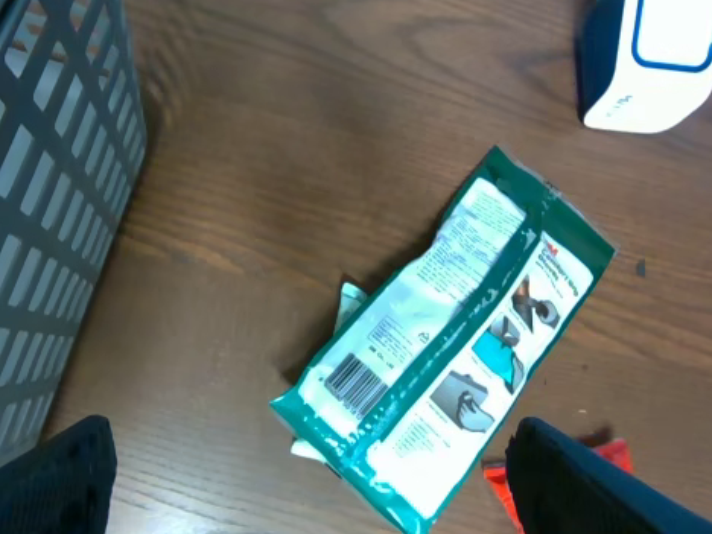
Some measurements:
- How much is the distance from point 271,79 to point 99,463?
a: 391 mm
b: 802 mm
- a
- I need the actual distance from point 162,192 to point 227,228, not the on-screen one.
a: 95 mm
b: 61 mm
- b
- Could you check which is nearer to the camera, point 99,463 or point 227,228?
a: point 227,228
b: point 99,463
- b
- Would point 12,455 be more than 560 mm from the camera in this shot?
a: No
b: Yes
- a
- quick q: point 57,79 under 400 mm from the cam?
a: Yes
b: No
- a
- At what distance from the camera does point 271,79 appear?
a: 425 mm
b: 845 mm
c: 1682 mm
- a
- Estimate the camera's range to point 162,192.
a: 386 mm
b: 816 mm
- a
